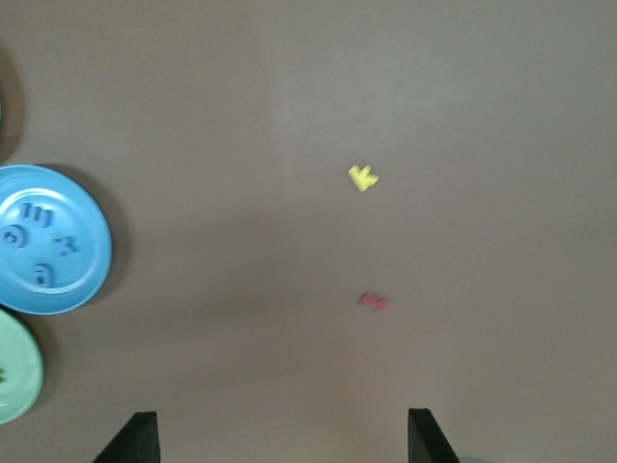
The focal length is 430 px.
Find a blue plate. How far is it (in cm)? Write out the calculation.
Pixel: (34, 238)
Edge pixels: (34, 166), (34, 313)
Span in pixels = 313 - 166 = 147 px
True span ≈ 20.0 cm
Depth = focal length * true span / span in pixels = 430 * 20.0 / 147 = 58.5 cm
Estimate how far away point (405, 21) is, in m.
0.501
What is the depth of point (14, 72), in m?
0.518
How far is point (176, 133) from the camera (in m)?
0.536
